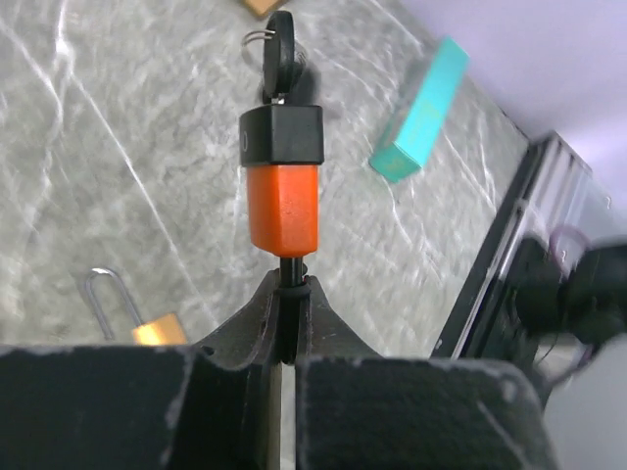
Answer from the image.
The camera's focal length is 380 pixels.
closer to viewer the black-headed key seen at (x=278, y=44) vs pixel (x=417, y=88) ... the black-headed key seen at (x=278, y=44)
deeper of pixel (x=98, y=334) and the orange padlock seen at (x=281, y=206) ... pixel (x=98, y=334)
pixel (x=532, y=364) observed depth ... 17 inches
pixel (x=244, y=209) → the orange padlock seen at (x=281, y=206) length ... 10 inches
